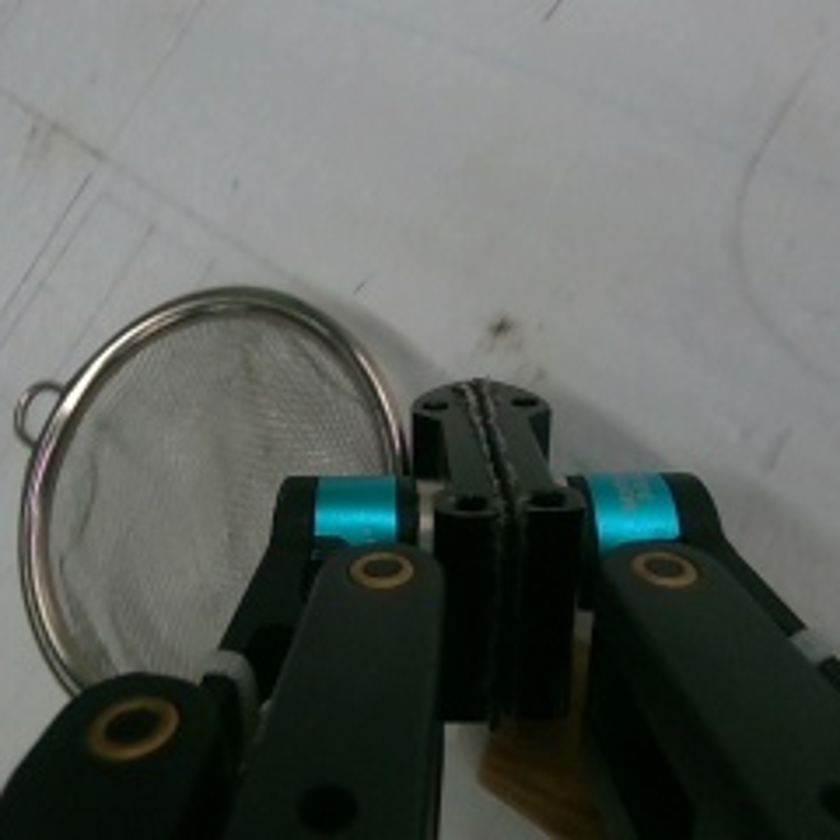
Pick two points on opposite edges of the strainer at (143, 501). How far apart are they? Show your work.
Actual span ~ 7.0 cm
Edge pixels: (30, 615), (324, 320)
Span in the image = sqrt((324 - 30)**2 + (615 - 320)**2) = 416 px
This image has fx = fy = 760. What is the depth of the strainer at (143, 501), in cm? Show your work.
Distance from the camera = focal length * actual span / span in the image = 760 * 7.0 / 416 = 12.8 cm
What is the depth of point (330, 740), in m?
0.05
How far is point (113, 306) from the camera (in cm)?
15.5
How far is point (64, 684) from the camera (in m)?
0.12
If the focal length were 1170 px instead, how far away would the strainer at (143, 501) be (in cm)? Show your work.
Distance from the camera = focal length * actual span / span in the image = 1170 * 7.0 / 416 = 19.7 cm
